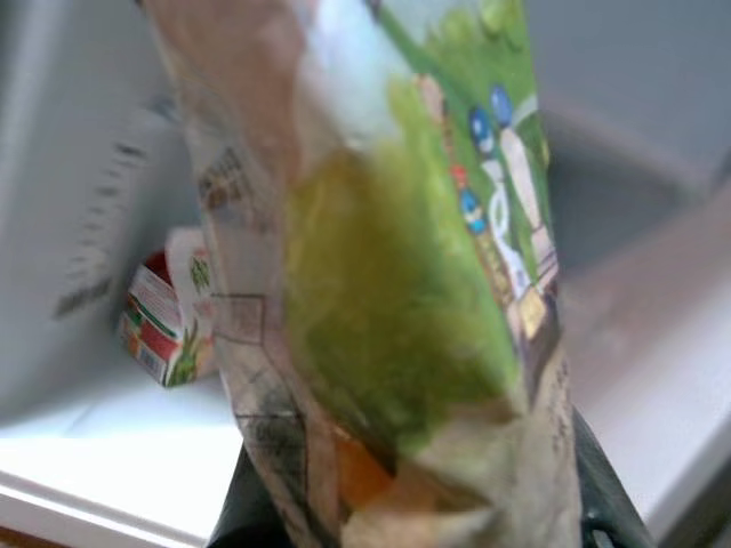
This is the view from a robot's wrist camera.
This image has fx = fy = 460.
The spot at column 119, row 405 appears at a camera distance of 30.3 cm.
The distance from the camera to the printed green-and-white bag @ column 387, row 263 comes out to 5.7 cm.
Looking through the camera, the spot at column 305, row 393 is about 6.4 cm away.
